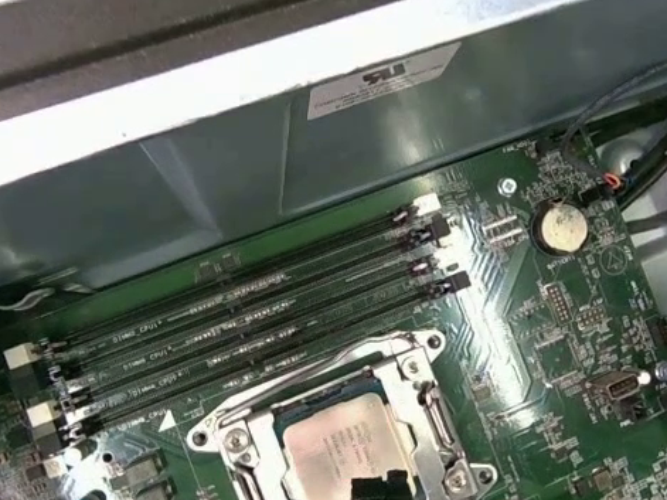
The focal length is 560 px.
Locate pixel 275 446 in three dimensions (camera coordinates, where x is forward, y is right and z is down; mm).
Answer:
(197, -21, 70)

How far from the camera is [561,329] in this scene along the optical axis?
0.223m

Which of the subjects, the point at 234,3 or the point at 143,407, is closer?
the point at 234,3

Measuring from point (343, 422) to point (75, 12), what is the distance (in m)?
0.166

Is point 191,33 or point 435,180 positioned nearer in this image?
point 191,33

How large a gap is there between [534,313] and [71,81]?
0.649 ft

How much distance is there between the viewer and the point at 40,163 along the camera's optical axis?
6.2 cm

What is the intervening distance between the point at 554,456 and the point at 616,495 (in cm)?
3.1

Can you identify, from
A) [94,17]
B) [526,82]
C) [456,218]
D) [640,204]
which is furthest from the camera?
[640,204]

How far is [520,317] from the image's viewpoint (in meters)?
0.221

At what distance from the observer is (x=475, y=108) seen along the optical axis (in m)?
0.156

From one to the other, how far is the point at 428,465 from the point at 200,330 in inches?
3.83

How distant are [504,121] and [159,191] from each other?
0.377ft

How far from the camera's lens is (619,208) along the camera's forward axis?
23.3 centimetres

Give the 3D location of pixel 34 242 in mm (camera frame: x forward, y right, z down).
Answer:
(132, -69, -2)

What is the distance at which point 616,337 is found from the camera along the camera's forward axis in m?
0.225

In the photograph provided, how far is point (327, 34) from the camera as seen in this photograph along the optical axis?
68 mm

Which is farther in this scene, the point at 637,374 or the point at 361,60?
the point at 637,374

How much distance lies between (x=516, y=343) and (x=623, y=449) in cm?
6.3

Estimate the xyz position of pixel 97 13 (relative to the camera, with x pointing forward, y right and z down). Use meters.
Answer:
(0.064, -0.026, -0.026)

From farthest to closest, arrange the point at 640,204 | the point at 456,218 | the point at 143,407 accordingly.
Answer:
the point at 640,204 → the point at 456,218 → the point at 143,407

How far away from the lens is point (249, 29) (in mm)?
67

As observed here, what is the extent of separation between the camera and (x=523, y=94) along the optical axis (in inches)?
6.30
